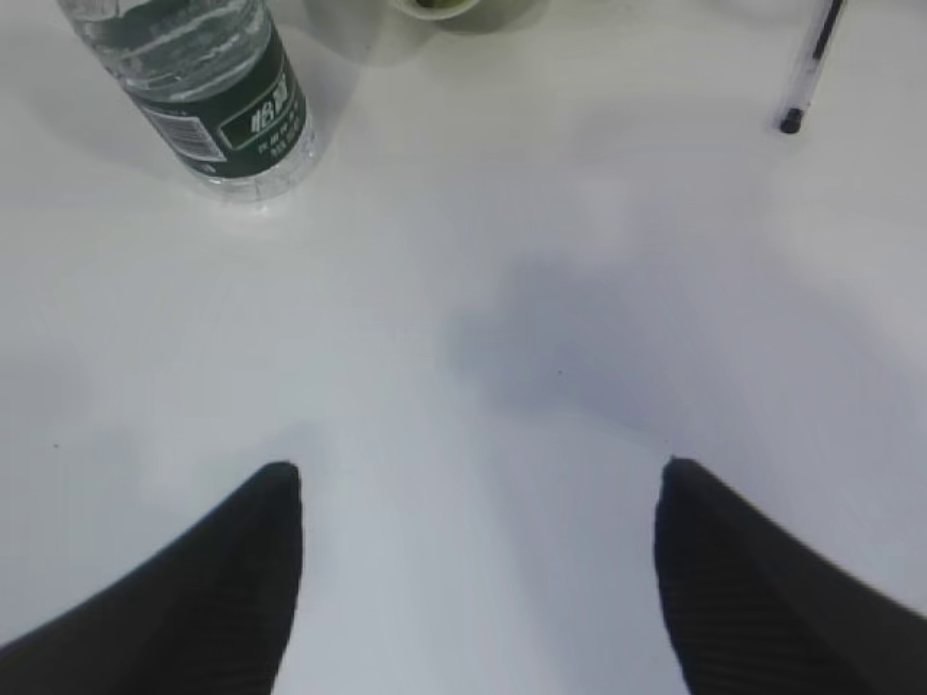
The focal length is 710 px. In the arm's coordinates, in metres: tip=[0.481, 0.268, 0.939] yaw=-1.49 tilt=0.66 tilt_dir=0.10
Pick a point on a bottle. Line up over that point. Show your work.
Bottle: pixel (196, 80)
Going straight down, the gripper lands at: (477, 528)
Error right in the picture ≈ -0.092 m
Error up in the picture ≈ 0.139 m
Picture right, in the arm's axes = (cos(yaw), sin(yaw)) = (cos(-1.49), sin(-1.49)) = (0.081, -0.997)
Picture up, in the arm's axes = (-sin(yaw), cos(yaw)) = (0.997, 0.081)
Move = error right × picture right + error up × picture up = -0.092 × (0.081, -0.997) + 0.139 × (0.997, 0.081) = (0.131, 0.103) m
Target = tip + move = (0.481, 0.268) + (0.131, 0.103) = (0.612, 0.371) m
Length of the move = √(0.131² + 0.103²) = 0.167 m
Already lined up (within 0.02 m)? 0.167 ≥ 0.02, so no
